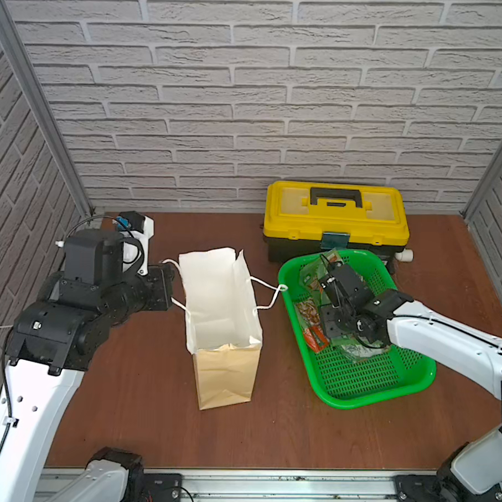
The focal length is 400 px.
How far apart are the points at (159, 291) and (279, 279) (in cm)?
42.9
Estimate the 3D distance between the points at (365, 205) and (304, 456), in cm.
59.4
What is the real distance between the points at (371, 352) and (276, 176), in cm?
56.0
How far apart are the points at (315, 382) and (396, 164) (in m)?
0.67
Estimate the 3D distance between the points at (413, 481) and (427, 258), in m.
0.57
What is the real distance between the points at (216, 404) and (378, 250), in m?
0.53
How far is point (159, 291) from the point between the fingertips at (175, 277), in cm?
10.5
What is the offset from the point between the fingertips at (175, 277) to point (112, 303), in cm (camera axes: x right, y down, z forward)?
-4.4, 2.2, -17.6
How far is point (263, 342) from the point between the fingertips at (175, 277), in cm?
18.9
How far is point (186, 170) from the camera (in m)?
1.15
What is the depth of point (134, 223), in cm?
57.5
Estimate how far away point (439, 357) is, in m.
0.55
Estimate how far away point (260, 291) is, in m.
0.74
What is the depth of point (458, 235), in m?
1.20
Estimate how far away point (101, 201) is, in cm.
124.1
